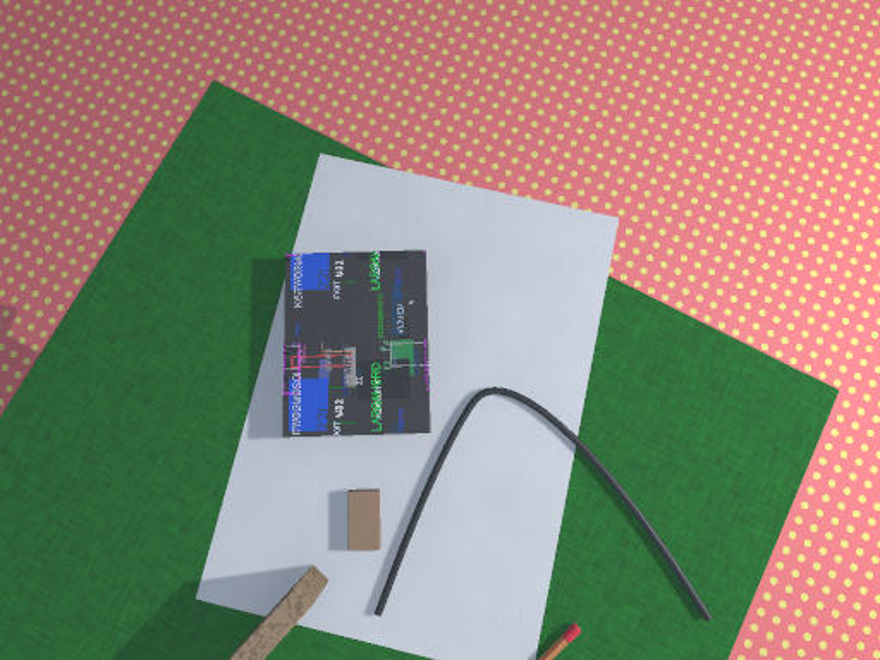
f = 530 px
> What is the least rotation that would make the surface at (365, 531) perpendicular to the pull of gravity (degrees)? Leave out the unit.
0
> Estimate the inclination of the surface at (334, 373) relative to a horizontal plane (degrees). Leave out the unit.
0
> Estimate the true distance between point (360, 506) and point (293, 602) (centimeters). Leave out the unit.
9.0
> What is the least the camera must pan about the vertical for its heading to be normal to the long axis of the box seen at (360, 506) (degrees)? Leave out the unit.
88
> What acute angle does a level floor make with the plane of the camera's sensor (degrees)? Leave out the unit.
8
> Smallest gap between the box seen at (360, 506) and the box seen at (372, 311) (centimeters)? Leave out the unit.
4.9
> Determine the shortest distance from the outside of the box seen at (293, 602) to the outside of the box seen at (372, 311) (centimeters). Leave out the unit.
11.2
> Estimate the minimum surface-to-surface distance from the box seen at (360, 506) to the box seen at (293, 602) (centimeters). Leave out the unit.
3.2
